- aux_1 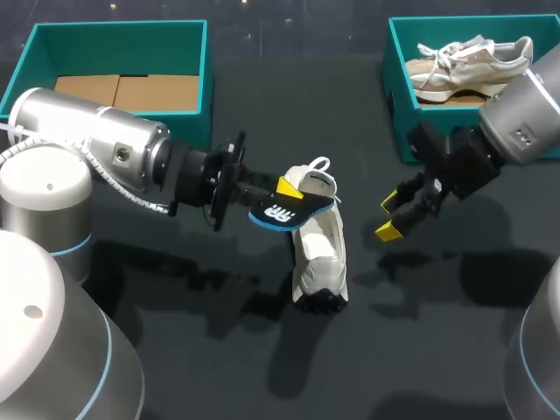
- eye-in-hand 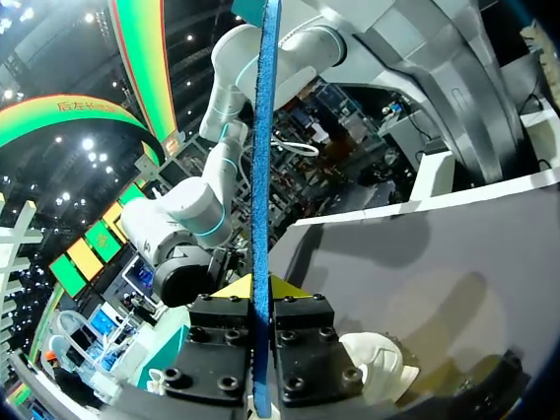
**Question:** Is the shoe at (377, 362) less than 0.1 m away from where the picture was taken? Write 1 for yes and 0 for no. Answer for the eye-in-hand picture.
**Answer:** 0

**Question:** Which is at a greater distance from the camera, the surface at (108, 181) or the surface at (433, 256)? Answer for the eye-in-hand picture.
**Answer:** the surface at (108, 181)

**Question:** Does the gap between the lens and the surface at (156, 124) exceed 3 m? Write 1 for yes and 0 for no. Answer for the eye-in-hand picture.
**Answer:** 1

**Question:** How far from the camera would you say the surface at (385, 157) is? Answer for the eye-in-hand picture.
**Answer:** roughly 2.04 m

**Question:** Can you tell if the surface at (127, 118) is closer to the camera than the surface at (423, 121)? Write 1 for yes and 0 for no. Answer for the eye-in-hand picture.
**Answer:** 0

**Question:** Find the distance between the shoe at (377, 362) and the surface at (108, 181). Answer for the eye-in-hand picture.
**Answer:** roughly 7.38 m

